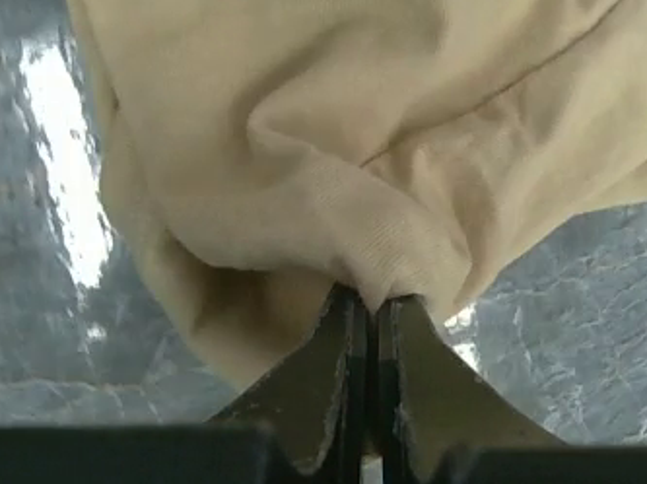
Taking the spot at pixel <61, 253> as the reference, the spot at pixel <529, 360> is farther away by 28mm.
The distance between the lens and the cloth at pixel <395, 80> is 162mm.
Out of the spot at pixel <304, 304> and the spot at pixel <115, 399>, closest to the camera is the spot at pixel <304, 304>.
The spot at pixel <76, 397> sits 193mm from the camera.
